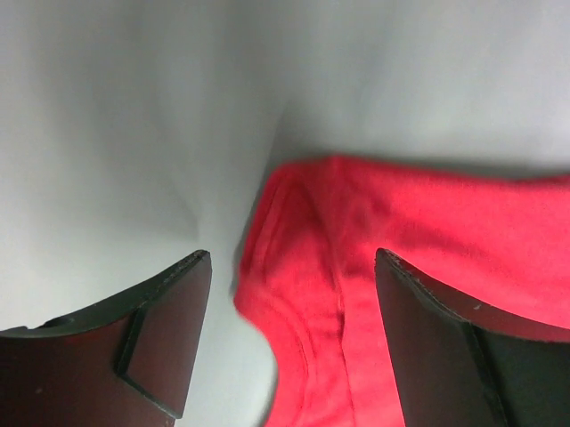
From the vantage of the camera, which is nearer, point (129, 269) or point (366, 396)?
point (129, 269)

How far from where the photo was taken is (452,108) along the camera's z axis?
14.7 cm

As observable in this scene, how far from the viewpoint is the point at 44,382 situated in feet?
0.18

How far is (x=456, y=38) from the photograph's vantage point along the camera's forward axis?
13.4 centimetres

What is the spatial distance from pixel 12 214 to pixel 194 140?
0.08 metres

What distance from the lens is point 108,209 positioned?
14.6 centimetres

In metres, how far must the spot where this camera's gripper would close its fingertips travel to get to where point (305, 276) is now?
0.03

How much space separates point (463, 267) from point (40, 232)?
0.21m

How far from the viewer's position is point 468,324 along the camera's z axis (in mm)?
72

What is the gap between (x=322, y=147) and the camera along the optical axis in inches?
5.79

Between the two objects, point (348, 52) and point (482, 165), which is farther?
point (482, 165)

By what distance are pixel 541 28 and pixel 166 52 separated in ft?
0.47

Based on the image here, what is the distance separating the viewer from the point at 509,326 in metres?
0.07

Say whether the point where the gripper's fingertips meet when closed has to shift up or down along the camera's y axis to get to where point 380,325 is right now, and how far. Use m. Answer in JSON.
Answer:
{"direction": "down", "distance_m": 0.043}

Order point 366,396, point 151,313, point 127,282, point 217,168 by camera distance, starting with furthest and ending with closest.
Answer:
1. point 366,396
2. point 127,282
3. point 217,168
4. point 151,313

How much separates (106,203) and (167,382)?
0.08 m

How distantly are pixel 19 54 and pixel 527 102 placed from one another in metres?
0.20

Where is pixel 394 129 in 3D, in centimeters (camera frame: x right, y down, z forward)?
(4.5, -3.6, 14.8)

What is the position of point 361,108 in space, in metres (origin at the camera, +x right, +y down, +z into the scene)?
(0.029, -0.043, 0.141)

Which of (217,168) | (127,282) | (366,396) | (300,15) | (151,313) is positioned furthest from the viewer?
(366,396)

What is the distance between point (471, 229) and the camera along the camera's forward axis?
0.17 meters

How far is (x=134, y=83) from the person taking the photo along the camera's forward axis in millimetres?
124

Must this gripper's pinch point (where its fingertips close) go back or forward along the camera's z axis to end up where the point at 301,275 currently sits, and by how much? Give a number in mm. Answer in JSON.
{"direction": "forward", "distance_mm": 23}

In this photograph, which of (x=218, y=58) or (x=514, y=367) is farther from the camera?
(x=218, y=58)

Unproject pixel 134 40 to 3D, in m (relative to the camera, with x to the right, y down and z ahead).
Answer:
(-0.053, -0.059, 0.117)

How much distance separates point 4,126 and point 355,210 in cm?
14.1

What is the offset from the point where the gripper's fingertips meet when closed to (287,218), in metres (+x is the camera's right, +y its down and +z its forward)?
(-0.002, -0.017, 0.007)
